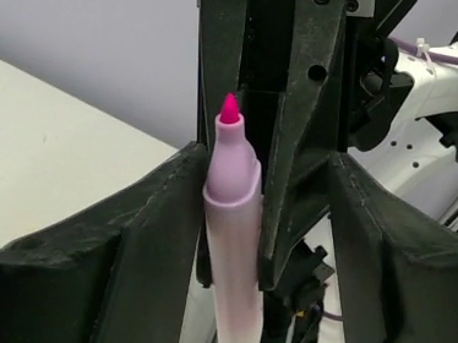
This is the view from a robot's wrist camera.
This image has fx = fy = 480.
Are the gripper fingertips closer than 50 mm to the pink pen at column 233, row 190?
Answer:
yes
